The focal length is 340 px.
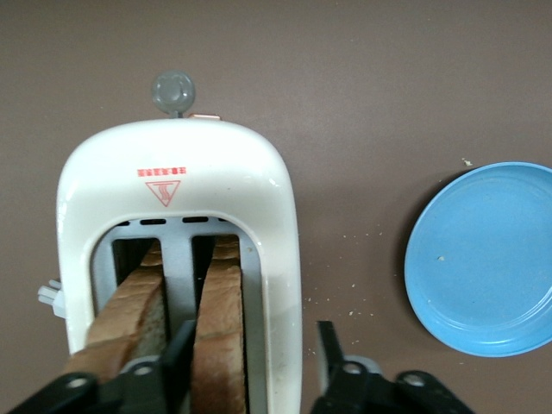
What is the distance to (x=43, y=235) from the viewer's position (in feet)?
1.067

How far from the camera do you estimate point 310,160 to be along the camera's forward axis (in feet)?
1.074

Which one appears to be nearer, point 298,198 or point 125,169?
point 125,169

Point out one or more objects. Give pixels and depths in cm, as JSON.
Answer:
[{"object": "toaster wall", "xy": [280, 285], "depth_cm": 17.8}, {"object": "blue plate", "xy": [483, 259], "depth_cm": 34.4}]

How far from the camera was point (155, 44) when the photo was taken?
1.002 ft

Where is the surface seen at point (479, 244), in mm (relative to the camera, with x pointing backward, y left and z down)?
(-341, -207, 35)

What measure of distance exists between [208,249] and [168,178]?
0.159ft

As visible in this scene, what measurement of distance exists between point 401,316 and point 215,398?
11.44 inches

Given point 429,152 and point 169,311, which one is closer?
point 169,311

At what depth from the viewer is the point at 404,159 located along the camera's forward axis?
33.1 centimetres

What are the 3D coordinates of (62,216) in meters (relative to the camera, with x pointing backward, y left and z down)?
(-0.167, 0.109, 0.003)

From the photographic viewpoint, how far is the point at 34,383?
0.347 meters

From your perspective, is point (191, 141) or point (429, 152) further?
point (429, 152)

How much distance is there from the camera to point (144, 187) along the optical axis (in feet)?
0.538

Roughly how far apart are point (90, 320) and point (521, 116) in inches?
15.90

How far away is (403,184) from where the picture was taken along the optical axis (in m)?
0.335

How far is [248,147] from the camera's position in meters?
0.170

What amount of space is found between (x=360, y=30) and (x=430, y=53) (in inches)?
2.80
